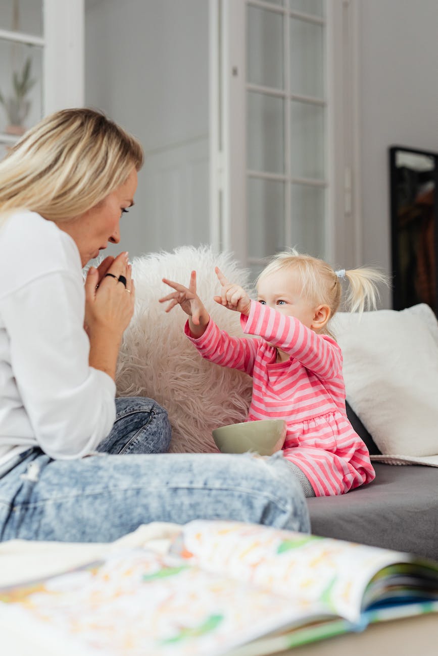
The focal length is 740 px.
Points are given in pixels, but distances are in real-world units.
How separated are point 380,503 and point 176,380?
528mm

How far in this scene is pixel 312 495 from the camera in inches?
57.9

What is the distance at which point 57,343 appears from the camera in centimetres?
103

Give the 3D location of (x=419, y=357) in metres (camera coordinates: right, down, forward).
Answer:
(0.55, 0.08, 2.04)

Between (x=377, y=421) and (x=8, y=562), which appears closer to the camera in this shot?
(x=8, y=562)

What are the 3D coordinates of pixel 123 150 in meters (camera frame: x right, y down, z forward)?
(-0.17, -0.31, 1.26)

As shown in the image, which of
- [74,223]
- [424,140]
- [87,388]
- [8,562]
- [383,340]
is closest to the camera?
[8,562]

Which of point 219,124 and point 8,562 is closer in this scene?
point 8,562

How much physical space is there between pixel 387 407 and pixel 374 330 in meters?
0.24

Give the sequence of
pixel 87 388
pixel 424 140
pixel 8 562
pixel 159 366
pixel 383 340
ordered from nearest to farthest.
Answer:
pixel 8 562 < pixel 87 388 < pixel 159 366 < pixel 383 340 < pixel 424 140

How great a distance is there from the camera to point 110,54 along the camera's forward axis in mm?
4969

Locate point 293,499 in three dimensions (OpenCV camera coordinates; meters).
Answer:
(0.10, 0.23, 1.00)

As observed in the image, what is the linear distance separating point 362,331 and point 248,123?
2023mm

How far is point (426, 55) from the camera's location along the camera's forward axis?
14.4 feet

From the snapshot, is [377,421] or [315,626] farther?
[377,421]

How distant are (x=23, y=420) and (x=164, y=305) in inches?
26.2

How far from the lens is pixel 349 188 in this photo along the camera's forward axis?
159 inches

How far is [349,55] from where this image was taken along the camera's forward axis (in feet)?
13.3

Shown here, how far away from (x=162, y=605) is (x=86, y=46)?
16.5 ft

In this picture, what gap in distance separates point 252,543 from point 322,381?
84 cm

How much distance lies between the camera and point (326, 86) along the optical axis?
13.1 ft

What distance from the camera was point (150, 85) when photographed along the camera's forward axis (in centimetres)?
474

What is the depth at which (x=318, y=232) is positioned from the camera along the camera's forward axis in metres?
4.00
